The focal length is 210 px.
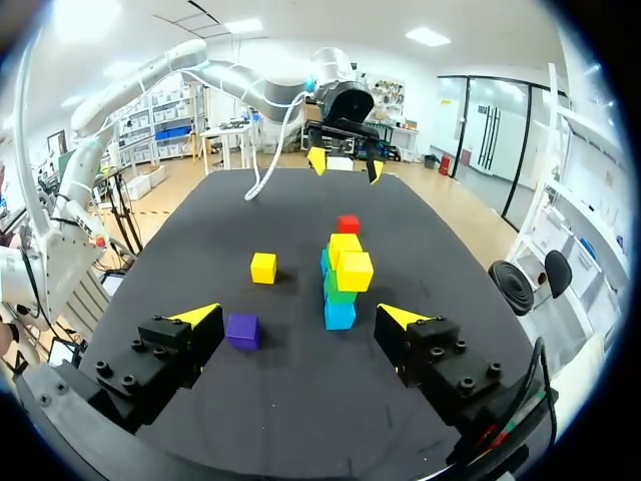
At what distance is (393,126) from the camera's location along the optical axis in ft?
12.211

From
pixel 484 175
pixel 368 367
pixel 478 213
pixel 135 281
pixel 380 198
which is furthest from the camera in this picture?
pixel 484 175

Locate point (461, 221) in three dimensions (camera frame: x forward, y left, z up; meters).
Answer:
(2.069, -1.875, 0.136)

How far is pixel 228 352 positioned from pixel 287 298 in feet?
0.347

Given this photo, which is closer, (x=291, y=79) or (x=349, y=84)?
(x=349, y=84)

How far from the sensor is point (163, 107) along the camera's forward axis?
312.5 cm

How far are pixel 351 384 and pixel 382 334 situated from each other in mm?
132

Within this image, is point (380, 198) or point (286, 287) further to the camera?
point (380, 198)

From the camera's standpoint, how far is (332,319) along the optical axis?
22.1 cm

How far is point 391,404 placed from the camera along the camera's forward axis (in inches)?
5.87

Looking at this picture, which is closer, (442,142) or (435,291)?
(435,291)

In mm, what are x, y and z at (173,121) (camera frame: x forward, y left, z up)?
(3442, 2859, 2404)

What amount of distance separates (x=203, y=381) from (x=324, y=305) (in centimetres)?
17.5

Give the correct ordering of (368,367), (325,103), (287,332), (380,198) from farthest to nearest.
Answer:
1. (380,198)
2. (325,103)
3. (287,332)
4. (368,367)

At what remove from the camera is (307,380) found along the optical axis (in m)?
0.178

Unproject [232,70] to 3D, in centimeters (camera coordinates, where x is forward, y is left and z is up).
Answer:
(43.8, 20.6, 45.7)

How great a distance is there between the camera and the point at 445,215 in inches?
84.87

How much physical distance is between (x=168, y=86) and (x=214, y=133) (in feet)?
9.545

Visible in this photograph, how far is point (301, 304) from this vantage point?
10.33 inches

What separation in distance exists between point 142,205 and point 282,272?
268.9 centimetres

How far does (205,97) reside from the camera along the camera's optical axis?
3.299 metres

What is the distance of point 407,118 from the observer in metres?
3.854

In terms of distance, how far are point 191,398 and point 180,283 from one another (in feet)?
0.574
